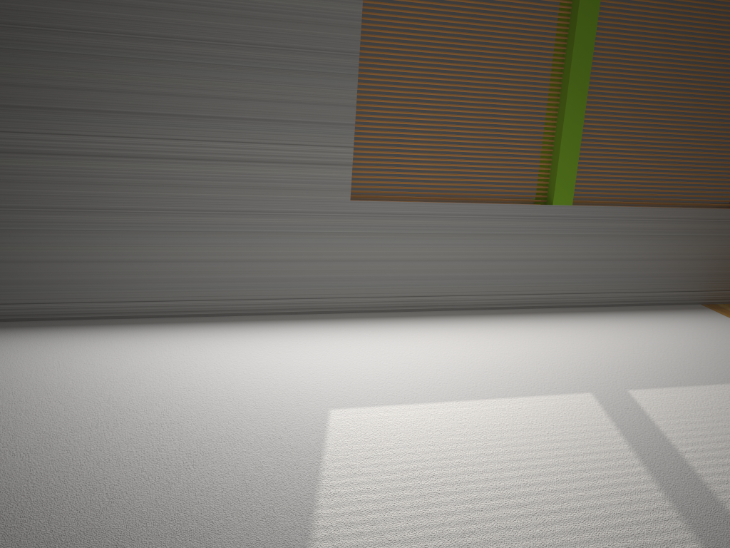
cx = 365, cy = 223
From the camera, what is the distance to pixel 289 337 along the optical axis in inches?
128

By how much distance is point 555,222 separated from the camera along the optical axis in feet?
12.7

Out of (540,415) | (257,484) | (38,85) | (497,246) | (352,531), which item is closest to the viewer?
(352,531)

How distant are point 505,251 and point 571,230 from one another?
450 millimetres

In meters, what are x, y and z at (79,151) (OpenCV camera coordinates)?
(-1.41, -0.36, 3.12)

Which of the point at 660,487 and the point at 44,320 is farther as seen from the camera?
the point at 44,320

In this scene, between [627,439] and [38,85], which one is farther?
[38,85]

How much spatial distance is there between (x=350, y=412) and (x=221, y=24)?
6.47 ft

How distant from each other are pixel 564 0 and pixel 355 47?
136cm

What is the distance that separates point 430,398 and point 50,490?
1471 mm

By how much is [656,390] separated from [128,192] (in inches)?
108

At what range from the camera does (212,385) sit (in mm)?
2691

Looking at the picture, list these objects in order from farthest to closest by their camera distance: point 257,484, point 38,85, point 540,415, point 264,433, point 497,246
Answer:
point 497,246 → point 38,85 → point 540,415 → point 264,433 → point 257,484

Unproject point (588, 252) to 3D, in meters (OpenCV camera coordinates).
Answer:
(1.41, 0.18, 3.98)

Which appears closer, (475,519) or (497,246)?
(475,519)

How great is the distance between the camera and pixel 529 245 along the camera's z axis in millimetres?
3864

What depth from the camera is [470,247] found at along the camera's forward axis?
377 centimetres

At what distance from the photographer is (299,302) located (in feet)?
11.7

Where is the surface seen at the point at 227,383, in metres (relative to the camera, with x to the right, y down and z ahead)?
(-0.60, 0.69, 2.72)

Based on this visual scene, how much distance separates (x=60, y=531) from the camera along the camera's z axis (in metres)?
1.79

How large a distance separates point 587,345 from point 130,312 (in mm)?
2464

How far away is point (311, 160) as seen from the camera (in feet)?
11.2

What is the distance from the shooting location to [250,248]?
11.3 feet
